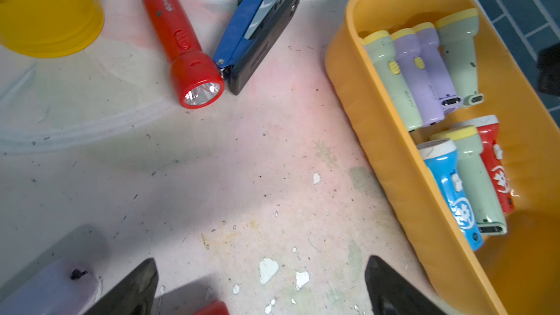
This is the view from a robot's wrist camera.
The distance from the fingertips to the red flashlight near (x=197, y=82) is 14 cm.
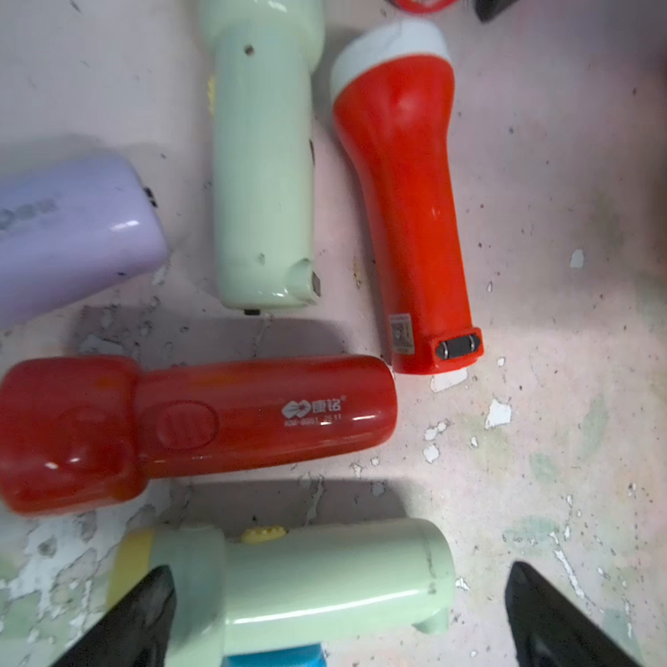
The distance from the fingertips to the red flashlight near (x=94, y=427) is 8 cm.
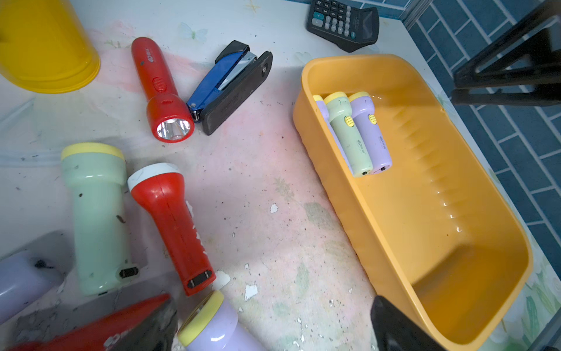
The distance from the fingertips to the red flashlight near (x=170, y=120) is 20 cm.
